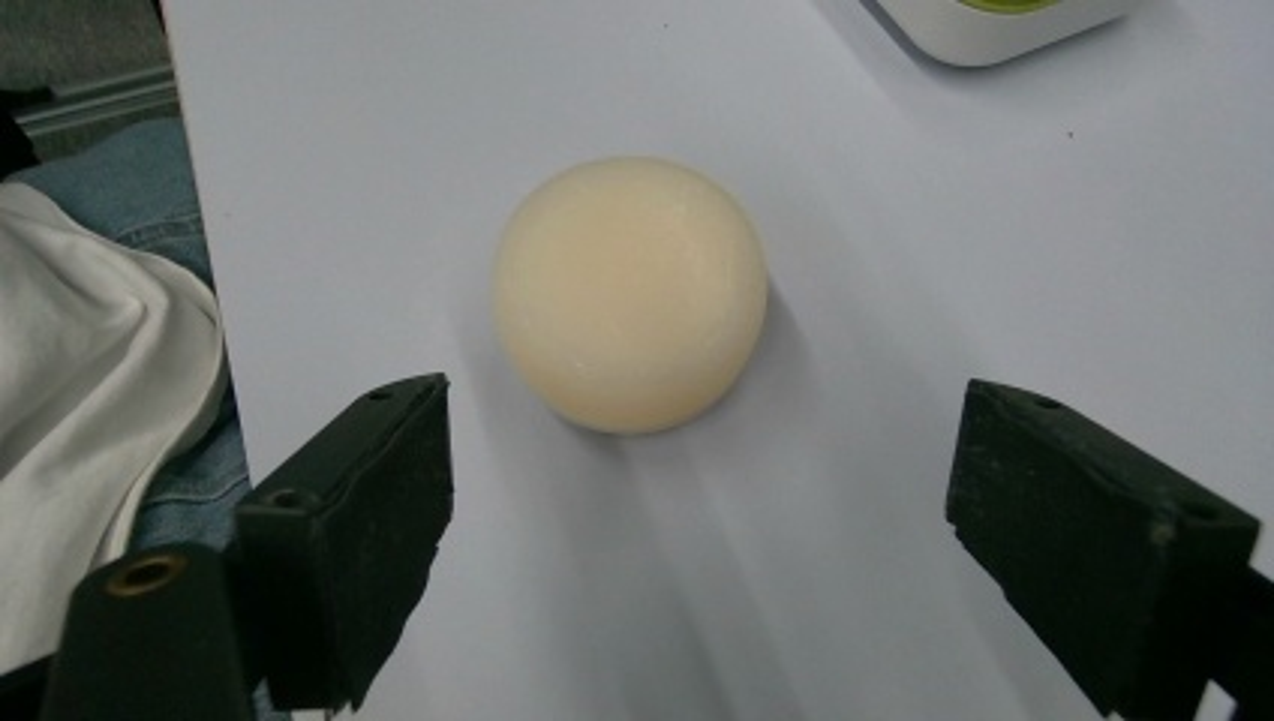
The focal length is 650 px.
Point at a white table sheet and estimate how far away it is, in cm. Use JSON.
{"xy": [929, 226], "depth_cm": 19.1}
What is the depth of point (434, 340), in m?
0.178
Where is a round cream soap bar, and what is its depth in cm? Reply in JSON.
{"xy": [632, 295], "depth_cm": 14.1}
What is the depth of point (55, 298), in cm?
26.3
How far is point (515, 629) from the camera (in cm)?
14.9
